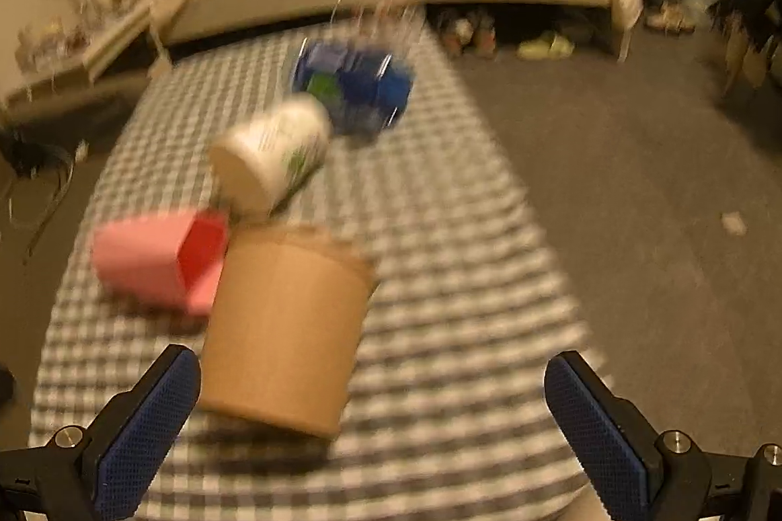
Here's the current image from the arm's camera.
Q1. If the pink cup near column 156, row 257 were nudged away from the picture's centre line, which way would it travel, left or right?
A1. left

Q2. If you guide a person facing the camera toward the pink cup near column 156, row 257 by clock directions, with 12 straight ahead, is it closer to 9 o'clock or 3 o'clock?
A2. 3 o'clock

